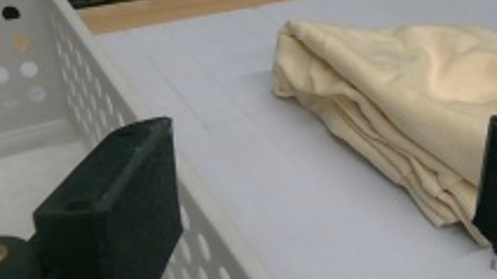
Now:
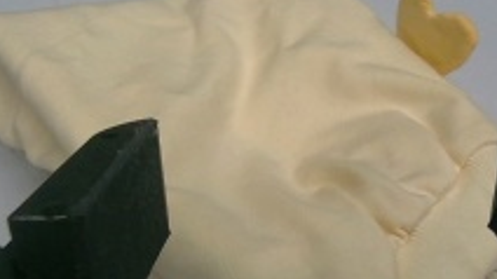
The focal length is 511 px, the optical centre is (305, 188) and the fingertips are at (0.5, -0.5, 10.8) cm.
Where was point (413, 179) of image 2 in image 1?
out of view
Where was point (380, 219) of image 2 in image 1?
out of view
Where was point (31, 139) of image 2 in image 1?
[319, 80]
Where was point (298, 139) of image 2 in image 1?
[472, 97]
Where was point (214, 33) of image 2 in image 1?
[413, 45]
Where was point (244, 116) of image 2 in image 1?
[436, 85]
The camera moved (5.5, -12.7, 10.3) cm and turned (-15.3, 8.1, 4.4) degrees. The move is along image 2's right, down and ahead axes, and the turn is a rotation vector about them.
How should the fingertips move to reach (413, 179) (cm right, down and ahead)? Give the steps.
Match in image 1: out of view, so can't triangulate
Estimated depth ~ 16.9 cm
Right of the camera = (x - centre x) * depth / focal length = (413 - 305) * 16.9 / 511 = 3.6 cm
Down from the camera = (y - centre y) * depth / focal length = (179 - 188) * 16.9 / 511 = -0.3 cm
Offset = (right, down, depth) - fingertips = (3.6, -0.3, 16.9) - (0.5, -0.5, 10.8) = (3.1, 0.2, 6.1) cm
If I closed now, would that point be between the fingertips? no
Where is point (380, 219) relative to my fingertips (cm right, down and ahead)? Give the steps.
Match in image 1: out of view, so can't triangulate
Estimated depth ~ 15.8 cm
Right of the camera = (x - centre x) * depth / focal length = (380 - 305) * 15.8 / 511 = 2.3 cm
Down from the camera = (y - centre y) * depth / focal length = (219 - 188) * 15.8 / 511 = 1.0 cm
Offset = (right, down, depth) - fingertips = (2.3, 1.0, 15.8) - (0.5, -0.5, 10.8) = (1.8, 1.5, 5.0) cm
If I closed now, would that point be between the fingertips? no
